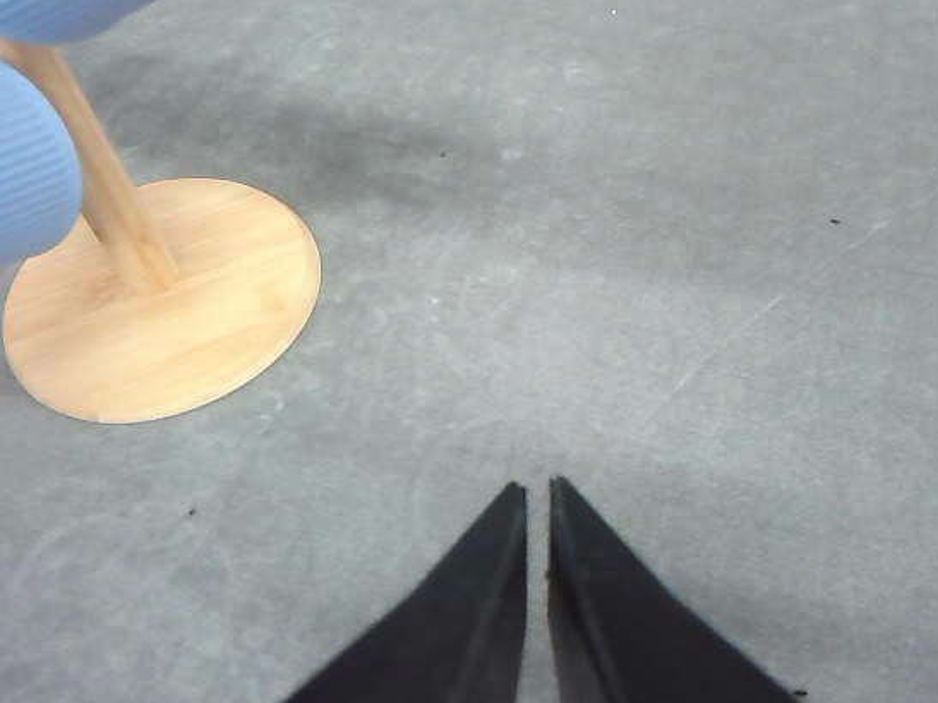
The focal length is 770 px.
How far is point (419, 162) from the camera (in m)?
0.46
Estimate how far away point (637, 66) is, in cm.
51.0
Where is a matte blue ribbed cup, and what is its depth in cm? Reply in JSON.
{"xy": [28, 177], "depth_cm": 20.7}
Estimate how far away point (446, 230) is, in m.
0.42
